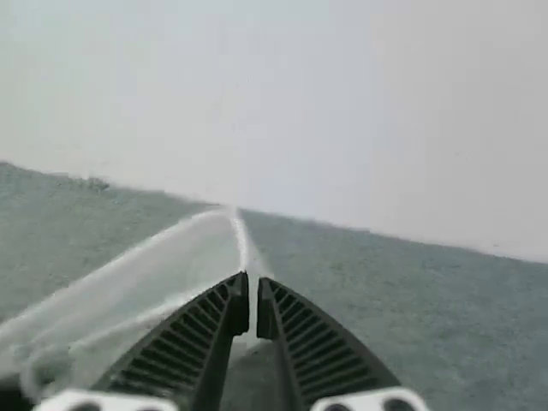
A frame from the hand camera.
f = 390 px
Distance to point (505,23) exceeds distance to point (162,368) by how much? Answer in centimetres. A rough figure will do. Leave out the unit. 29
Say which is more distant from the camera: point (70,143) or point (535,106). point (70,143)
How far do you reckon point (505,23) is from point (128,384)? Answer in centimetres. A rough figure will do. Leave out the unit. 44
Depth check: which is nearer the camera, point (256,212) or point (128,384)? point (128,384)
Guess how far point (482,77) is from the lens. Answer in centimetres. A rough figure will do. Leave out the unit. 40
